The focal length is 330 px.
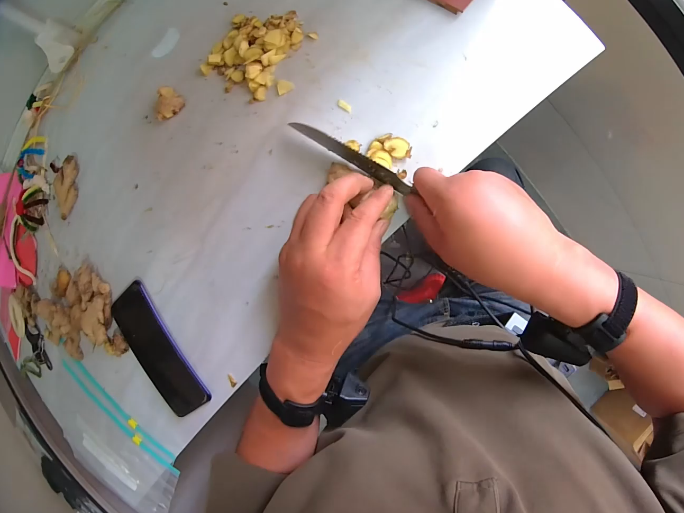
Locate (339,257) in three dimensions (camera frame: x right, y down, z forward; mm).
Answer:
(-2, 1, 229)

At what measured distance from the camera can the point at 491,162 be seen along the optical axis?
0.547 m

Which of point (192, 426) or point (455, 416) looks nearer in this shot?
point (455, 416)

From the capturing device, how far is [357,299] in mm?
242

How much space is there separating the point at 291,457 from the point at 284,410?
0.225ft

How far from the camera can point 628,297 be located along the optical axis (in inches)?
6.68

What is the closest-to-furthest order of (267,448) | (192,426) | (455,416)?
1. (455,416)
2. (267,448)
3. (192,426)

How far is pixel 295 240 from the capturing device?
0.249 metres

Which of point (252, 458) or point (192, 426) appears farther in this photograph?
point (192, 426)

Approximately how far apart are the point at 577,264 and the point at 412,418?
189mm

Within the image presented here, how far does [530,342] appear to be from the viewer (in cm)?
23.5

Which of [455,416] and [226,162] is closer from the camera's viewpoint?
[455,416]

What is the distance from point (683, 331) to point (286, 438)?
39.0 cm

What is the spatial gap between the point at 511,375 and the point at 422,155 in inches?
9.14

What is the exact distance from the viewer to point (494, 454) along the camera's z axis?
6.93 inches

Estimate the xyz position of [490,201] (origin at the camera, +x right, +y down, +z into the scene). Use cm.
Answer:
(10.5, -4.1, 21.3)

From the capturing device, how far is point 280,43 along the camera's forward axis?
0.281 meters

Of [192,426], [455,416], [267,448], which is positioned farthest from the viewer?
[192,426]

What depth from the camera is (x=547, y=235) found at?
0.661ft

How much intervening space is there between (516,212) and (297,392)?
24.1cm

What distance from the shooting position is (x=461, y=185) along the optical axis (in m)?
0.225

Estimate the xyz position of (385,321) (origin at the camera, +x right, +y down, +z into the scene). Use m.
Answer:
(0.070, 0.107, 0.524)

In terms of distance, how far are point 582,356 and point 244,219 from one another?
347 mm
